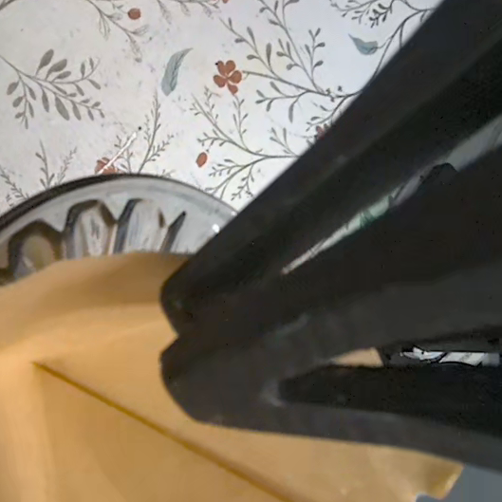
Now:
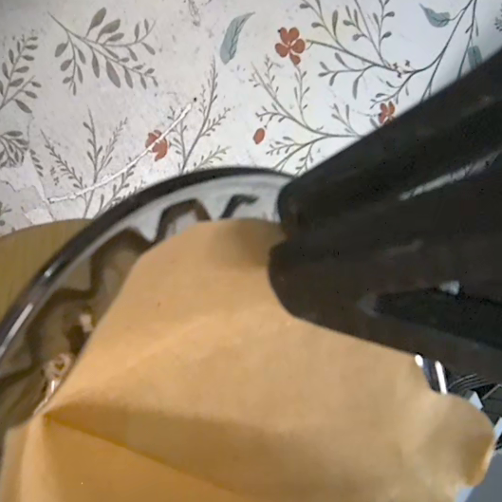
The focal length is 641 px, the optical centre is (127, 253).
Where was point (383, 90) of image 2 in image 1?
[318, 114]
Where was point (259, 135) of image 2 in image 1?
[202, 158]
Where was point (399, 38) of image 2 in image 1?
[331, 66]
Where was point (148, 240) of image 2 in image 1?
[58, 231]
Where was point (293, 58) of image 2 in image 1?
[231, 88]
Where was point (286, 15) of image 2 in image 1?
[222, 49]
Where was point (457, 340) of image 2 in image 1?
moved
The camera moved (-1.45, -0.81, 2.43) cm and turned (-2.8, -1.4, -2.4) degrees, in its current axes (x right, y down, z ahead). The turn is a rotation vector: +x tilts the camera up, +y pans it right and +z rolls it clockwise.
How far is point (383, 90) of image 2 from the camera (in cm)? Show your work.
Match in image 1: (318, 114)
Lens distortion: small, but non-square pixels can throw off triangulation
Estimated depth ≈ 36.4 cm
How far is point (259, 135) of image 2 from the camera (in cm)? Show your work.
Match in image 1: (202, 158)
Lens distortion: small, but non-square pixels can throw off triangulation
Estimated depth ≈ 31.6 cm
